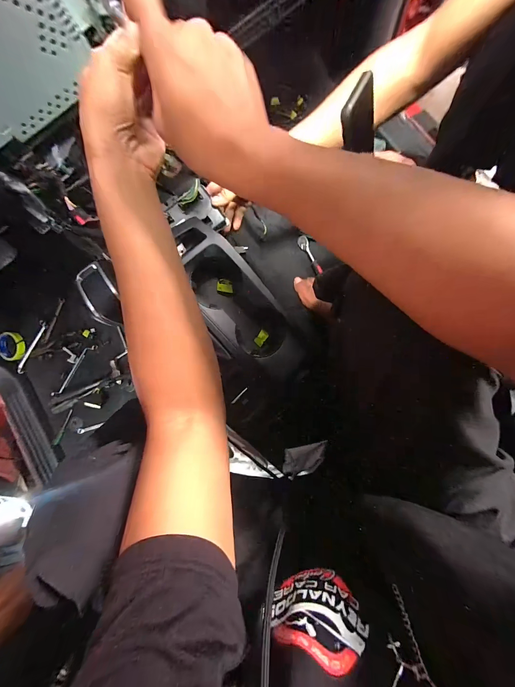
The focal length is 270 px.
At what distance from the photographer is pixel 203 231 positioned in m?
0.441

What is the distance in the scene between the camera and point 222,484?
24.2cm

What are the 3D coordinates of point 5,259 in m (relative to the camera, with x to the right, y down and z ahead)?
(-0.696, -0.233, 0.732)

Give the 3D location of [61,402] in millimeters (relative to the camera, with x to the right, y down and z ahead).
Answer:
(-636, 190, 859)

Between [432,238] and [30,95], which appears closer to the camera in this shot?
[432,238]

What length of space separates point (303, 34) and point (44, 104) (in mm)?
727

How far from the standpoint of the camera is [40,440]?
85.2cm

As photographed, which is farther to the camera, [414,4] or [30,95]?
[414,4]

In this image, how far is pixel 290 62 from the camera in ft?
2.361

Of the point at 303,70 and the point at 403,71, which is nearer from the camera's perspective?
the point at 403,71

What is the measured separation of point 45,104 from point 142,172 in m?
0.182

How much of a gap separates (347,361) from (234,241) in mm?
347

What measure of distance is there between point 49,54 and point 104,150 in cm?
16.3

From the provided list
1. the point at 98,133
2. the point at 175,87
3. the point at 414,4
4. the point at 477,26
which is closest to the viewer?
the point at 175,87

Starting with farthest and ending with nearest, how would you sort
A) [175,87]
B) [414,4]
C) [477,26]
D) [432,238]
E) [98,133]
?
1. [414,4]
2. [477,26]
3. [98,133]
4. [175,87]
5. [432,238]

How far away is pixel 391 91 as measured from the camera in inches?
15.62

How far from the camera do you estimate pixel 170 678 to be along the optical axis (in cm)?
13.2

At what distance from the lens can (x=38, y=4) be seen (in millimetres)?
242

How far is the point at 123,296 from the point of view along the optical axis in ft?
0.847

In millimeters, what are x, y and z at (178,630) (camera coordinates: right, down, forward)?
(-44, 158, 146)

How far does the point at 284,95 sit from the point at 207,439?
38.70 inches

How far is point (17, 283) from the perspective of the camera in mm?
803

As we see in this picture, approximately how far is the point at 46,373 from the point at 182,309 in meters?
0.869
